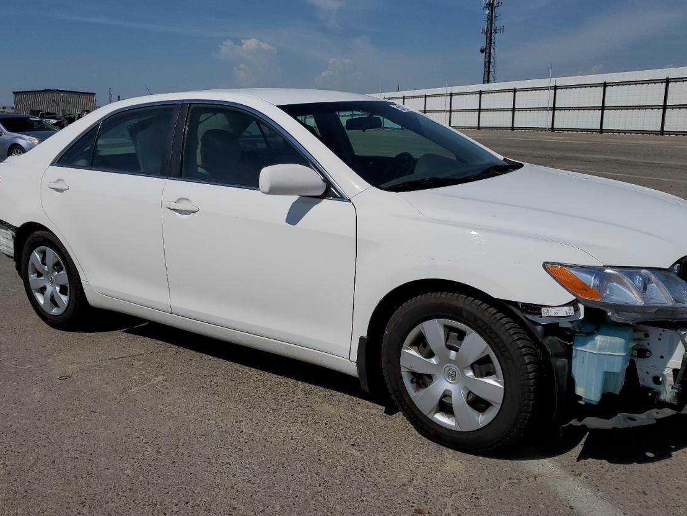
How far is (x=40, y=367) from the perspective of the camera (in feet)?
13.7

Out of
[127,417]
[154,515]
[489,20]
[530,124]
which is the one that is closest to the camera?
[154,515]

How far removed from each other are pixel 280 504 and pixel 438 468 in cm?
72

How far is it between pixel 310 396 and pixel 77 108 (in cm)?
7492

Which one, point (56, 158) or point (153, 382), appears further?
point (56, 158)

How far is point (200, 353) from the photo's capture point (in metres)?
4.40

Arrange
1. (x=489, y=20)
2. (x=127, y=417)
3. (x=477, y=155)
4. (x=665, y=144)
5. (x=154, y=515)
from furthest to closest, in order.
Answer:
1. (x=489, y=20)
2. (x=665, y=144)
3. (x=477, y=155)
4. (x=127, y=417)
5. (x=154, y=515)

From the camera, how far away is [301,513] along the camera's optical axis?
103 inches

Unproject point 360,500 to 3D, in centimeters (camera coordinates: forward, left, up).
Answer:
(271, -7, -99)

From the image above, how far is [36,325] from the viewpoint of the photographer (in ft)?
16.4

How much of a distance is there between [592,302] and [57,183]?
3549mm

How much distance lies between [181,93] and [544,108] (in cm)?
3352

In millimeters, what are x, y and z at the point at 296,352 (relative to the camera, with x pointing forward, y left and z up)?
(3492, 248, -498)

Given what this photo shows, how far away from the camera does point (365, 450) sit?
3.10 meters

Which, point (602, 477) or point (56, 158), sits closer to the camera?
point (602, 477)

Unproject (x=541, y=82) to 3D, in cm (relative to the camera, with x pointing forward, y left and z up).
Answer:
(3549, -1057, 938)

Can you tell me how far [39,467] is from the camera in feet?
9.86

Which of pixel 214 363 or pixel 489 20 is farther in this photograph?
pixel 489 20

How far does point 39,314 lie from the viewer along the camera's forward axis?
4.87 meters

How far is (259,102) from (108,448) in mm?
1990

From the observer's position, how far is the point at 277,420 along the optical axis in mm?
3414

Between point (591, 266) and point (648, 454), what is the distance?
1011 millimetres

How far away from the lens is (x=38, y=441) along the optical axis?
10.7ft
